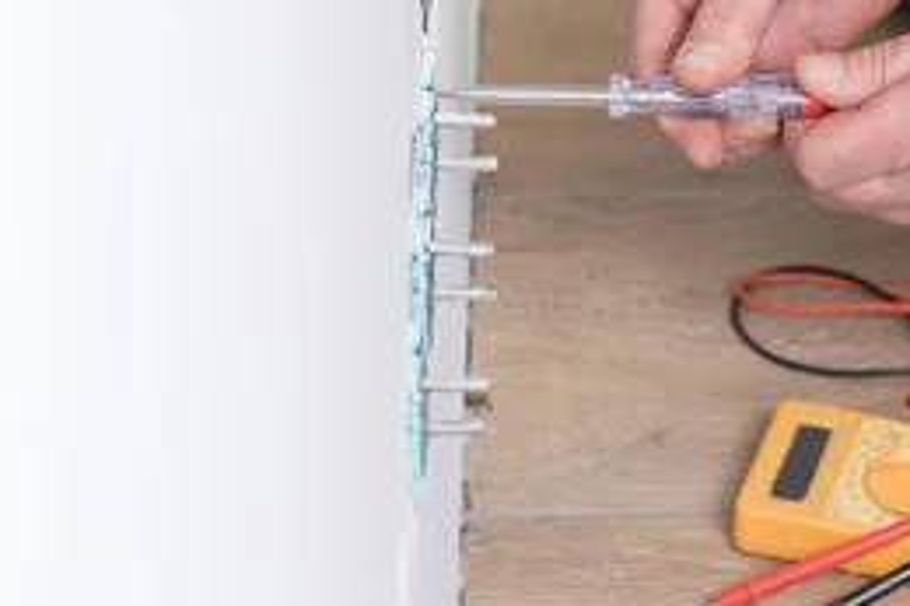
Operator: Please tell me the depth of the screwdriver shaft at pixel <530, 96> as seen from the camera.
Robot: around 1.32 meters
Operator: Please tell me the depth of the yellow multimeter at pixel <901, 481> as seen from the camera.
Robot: around 1.39 meters
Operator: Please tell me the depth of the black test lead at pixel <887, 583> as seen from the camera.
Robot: around 1.36 meters
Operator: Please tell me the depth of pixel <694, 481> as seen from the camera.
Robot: around 1.42 meters
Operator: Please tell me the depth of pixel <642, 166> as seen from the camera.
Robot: around 1.58 meters
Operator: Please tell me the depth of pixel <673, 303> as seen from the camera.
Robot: around 1.51 meters
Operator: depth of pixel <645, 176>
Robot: around 1.58 meters
